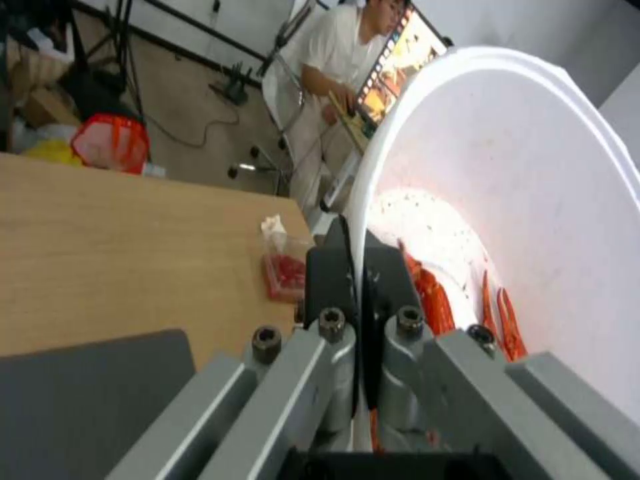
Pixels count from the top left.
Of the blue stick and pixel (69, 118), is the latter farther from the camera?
Can't see any blue stick.

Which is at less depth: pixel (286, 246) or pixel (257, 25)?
Pixel (286, 246).

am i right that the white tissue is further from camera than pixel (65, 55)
No.

